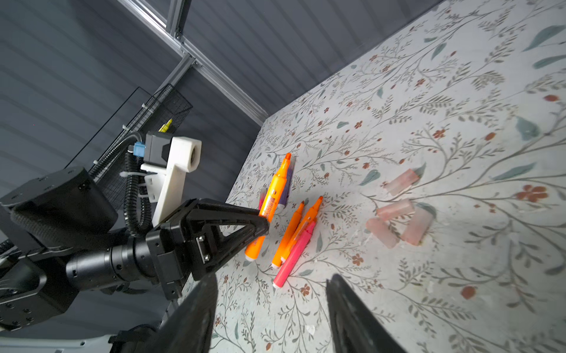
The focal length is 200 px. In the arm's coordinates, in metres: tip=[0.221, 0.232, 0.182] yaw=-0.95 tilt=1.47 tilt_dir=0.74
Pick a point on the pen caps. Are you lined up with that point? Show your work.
Pen caps: pixel (398, 214)
Where the gripper would land if it went straight down: below the image
Gap right in the image ≈ 0.044 m
Gap up in the image ≈ 0.113 m
Image right, in the arm's axes = (cos(yaw), sin(yaw)) = (cos(-0.95), sin(-0.95)) = (0.582, -0.813)
Image up, in the arm's axes = (-sin(yaw), cos(yaw)) = (0.813, 0.582)
Move = gap right × image right + gap up × image up = 0.044 × (0.582, -0.813) + 0.113 × (0.813, 0.582) = (0.117, 0.030) m
New position = tip + move = (0.221, 0.232) + (0.117, 0.030) = (0.338, 0.262) m
Length of the move = √(0.117² + 0.030²) = 0.121 m
Lined up (within 0.02 m)? 0.121 ≥ 0.02, so no
